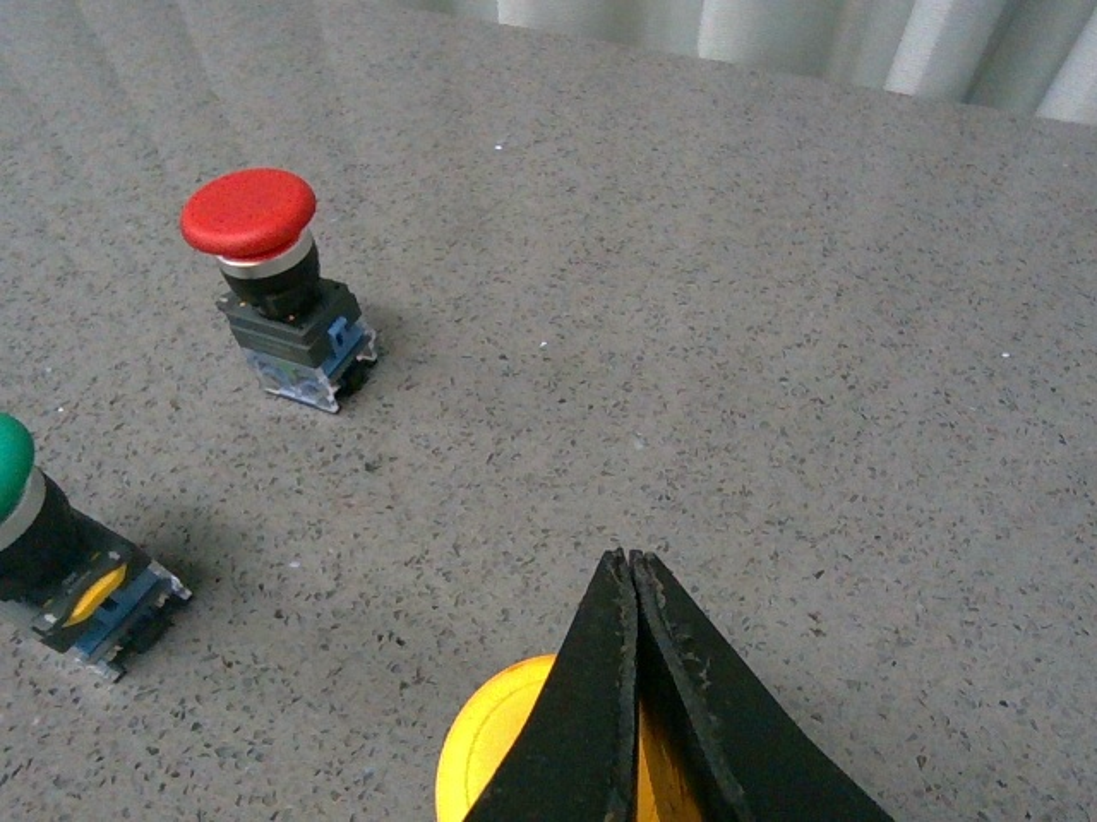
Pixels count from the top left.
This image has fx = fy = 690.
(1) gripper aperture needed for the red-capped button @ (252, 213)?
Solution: 37 mm
